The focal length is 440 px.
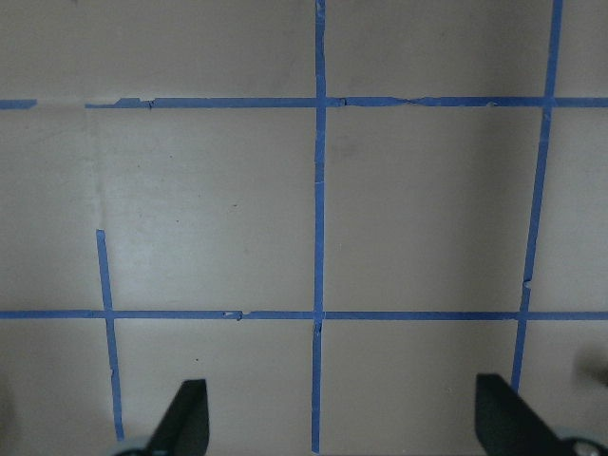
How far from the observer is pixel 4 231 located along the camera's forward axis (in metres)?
0.501

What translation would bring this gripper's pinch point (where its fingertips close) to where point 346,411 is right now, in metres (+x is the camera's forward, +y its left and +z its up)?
(0.386, -0.038, -0.170)

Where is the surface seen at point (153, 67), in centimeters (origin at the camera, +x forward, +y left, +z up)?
(45.9, 15.9, 16.7)

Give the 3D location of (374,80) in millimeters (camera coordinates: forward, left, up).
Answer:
(458, -71, 153)

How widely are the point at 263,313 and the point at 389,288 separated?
149 mm

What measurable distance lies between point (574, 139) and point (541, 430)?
448mm

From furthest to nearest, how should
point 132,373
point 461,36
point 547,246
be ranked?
point 132,373
point 547,246
point 461,36

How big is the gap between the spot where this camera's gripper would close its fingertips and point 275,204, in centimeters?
34.3

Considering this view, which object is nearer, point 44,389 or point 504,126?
point 504,126

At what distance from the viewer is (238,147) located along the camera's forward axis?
476 mm

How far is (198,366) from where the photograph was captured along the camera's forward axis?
53.5 cm

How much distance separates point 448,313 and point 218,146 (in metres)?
0.324

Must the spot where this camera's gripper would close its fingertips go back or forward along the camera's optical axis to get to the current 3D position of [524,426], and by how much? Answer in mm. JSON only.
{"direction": "back", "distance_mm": 48}

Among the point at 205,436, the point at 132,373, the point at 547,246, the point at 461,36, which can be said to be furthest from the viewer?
the point at 132,373

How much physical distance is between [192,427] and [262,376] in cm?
42.8

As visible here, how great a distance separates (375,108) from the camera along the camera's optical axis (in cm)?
46.5

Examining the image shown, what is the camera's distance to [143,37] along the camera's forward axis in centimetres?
45.2

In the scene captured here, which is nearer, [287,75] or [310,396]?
[287,75]

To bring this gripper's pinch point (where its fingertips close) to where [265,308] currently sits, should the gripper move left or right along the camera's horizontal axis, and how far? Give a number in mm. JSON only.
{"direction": "left", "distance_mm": 59}

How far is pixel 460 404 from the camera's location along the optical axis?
0.542 metres

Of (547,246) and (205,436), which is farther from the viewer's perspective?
(547,246)

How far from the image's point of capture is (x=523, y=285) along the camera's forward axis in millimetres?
506

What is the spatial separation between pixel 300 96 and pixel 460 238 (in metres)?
0.235

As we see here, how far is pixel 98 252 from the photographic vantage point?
19.88 inches

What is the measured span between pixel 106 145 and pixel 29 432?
1.265 feet

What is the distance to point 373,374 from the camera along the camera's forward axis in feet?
1.753

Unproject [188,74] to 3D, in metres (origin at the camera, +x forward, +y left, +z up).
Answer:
(0.460, 0.122, 0.160)
